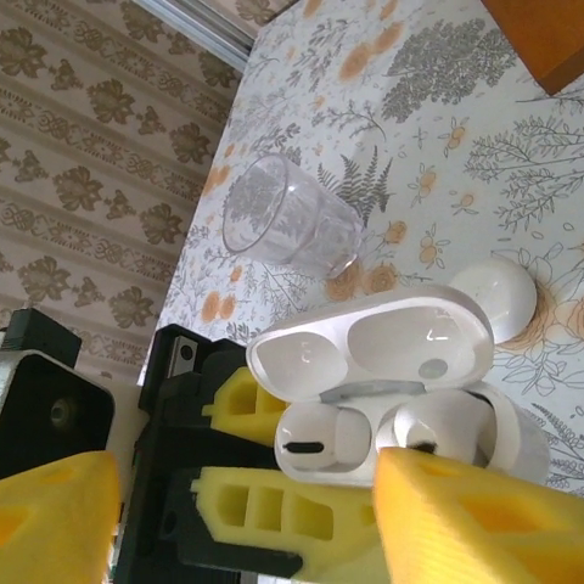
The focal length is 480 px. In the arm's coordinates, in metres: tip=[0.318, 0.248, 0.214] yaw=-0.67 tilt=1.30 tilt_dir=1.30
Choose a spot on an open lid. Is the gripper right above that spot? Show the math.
Open lid: at (370, 347)
Spot straight below the gripper: (338, 490)
Gap right in the image ≈ 0.021 m
Gap up in the image ≈ 0.025 m
Image right, in the arm's axes = (cos(yaw), sin(yaw)) = (cos(-0.67), sin(-0.67)) = (0.784, -0.621)
Image up, in the arm's axes = (-sin(yaw), cos(yaw)) = (0.621, 0.784)
Move = gap right × image right + gap up × image up = 0.021 × (0.784, -0.621) + 0.025 × (0.621, 0.784) = (0.032, 0.007) m
Goal = tip + move = (0.318, 0.248) + (0.032, 0.007) = (0.350, 0.255) m
Distance to move = √(0.032² + 0.007²) = 0.033 m
Lined up (within 0.02 m)? 0.033 ≥ 0.02, so no
